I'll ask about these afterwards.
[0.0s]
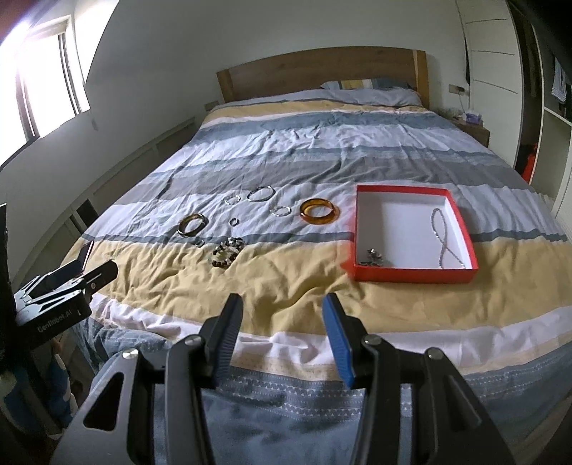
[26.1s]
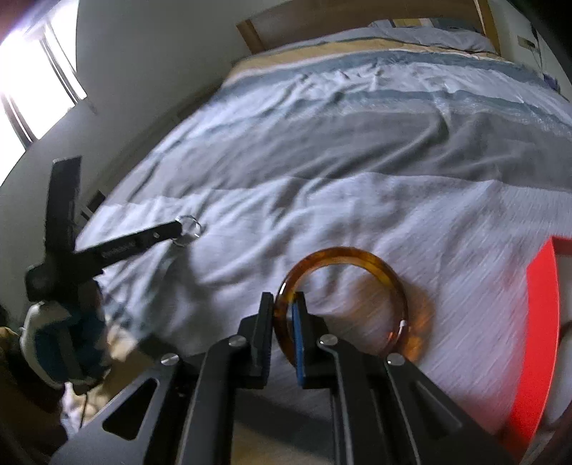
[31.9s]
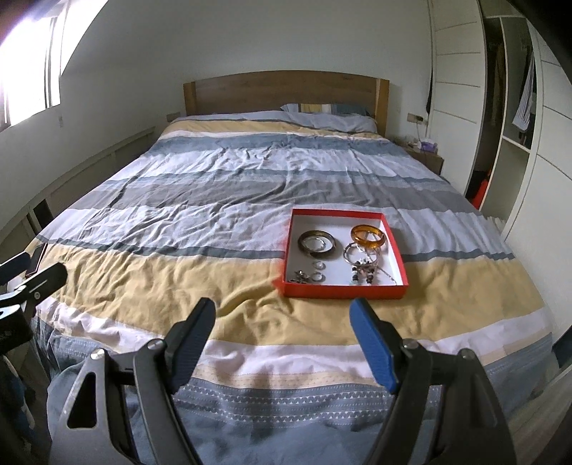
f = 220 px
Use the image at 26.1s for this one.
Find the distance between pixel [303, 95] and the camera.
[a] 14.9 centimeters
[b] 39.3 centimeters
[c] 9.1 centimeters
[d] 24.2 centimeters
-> [b]
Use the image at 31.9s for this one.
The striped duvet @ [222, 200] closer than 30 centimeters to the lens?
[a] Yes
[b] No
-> [b]
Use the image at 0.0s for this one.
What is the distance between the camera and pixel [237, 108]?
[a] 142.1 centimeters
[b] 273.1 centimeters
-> [a]
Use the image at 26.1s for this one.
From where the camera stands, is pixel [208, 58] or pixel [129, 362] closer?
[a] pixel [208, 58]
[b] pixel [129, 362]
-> [b]
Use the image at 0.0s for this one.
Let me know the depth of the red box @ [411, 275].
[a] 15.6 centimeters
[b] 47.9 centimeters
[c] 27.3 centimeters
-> [c]
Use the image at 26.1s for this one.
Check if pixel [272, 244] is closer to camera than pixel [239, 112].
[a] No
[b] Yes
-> [b]
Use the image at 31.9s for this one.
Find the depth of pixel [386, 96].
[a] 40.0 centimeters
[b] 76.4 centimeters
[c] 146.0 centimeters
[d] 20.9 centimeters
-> [c]
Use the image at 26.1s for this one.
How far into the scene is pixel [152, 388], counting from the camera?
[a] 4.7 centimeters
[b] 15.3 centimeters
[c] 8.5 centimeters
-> [a]
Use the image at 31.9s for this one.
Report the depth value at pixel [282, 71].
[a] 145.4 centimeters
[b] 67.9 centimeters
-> [a]
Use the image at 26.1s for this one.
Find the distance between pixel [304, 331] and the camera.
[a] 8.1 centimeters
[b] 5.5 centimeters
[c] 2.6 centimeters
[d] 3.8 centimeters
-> [a]
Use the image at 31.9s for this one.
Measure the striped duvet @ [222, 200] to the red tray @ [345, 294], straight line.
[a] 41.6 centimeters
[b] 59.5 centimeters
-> [a]
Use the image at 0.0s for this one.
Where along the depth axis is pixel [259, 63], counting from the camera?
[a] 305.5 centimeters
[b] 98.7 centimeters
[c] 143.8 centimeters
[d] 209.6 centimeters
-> [c]
